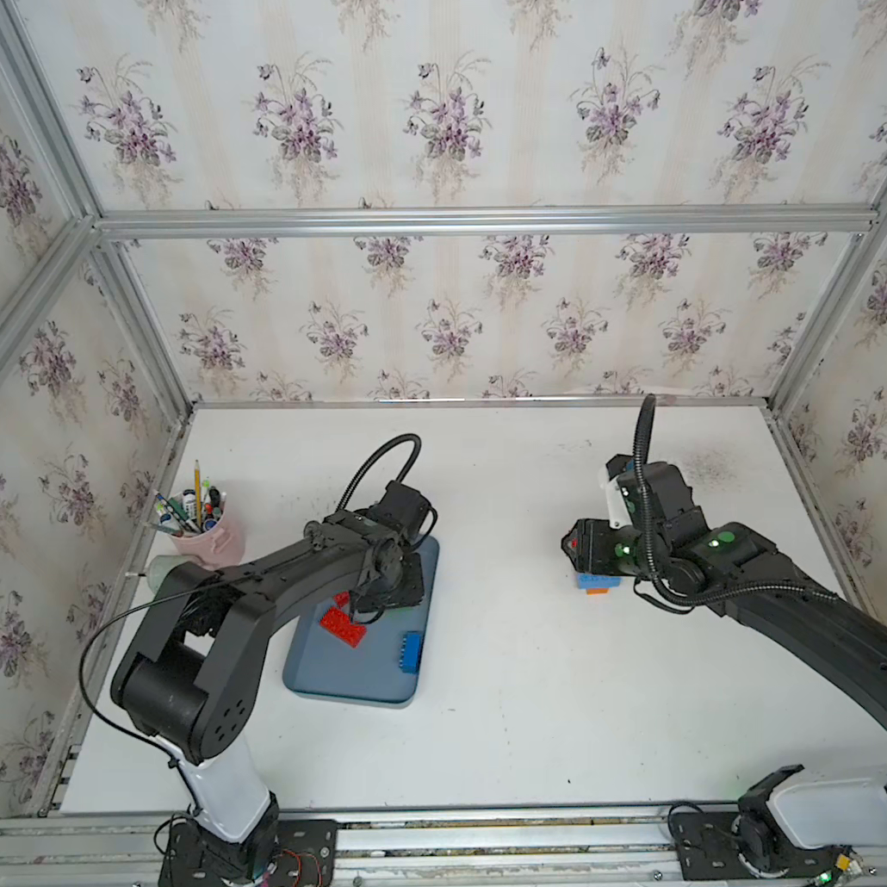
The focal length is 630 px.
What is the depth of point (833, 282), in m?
1.06
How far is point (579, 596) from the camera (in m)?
0.97
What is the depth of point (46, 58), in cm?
80.7
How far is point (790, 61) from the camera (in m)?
0.84
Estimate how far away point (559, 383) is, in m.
1.26
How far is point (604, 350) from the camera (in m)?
1.21
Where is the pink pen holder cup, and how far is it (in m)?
(204, 544), 0.927 m
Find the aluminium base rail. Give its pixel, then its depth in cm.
(574, 884), 73.4 cm
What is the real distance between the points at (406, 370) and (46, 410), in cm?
59.5
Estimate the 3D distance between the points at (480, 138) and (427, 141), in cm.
7.8
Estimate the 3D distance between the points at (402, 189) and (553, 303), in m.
0.33
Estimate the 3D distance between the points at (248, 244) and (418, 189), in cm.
29.6
